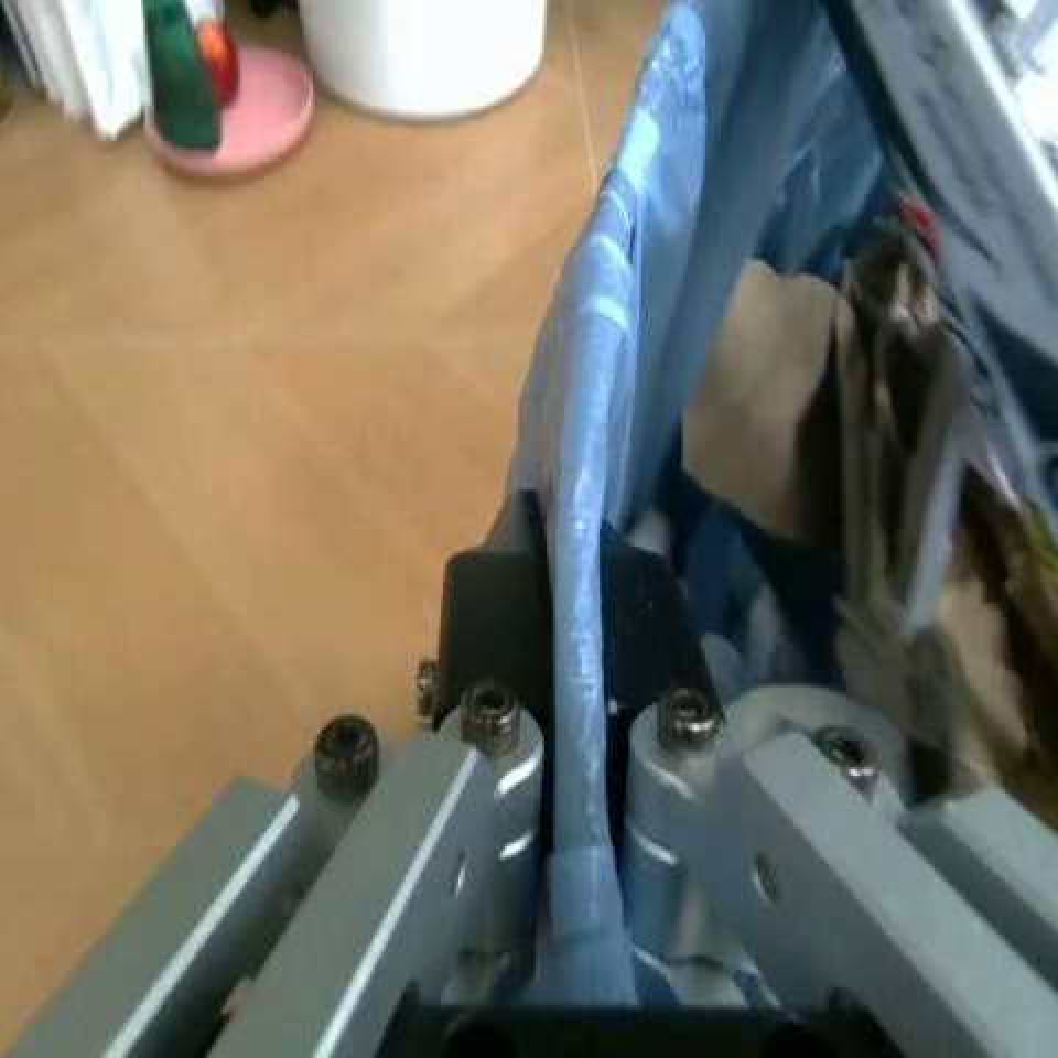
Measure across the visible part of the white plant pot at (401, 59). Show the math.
Real span ≈ 29.9 cm
Edges: (309, 59), (541, 59)
Span in pixels = 541 - 309 = 232 px
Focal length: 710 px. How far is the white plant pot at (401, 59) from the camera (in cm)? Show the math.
Depth = focal length × real span / span in pixels = 710 × 29.9 / 232 = 91.5 cm
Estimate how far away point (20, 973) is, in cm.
43.4
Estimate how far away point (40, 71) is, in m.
0.867
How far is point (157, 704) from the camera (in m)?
0.521
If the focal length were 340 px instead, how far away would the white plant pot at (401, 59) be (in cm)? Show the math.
Depth = focal length × real span / span in pixels = 340 × 29.9 / 232 = 43.8 cm
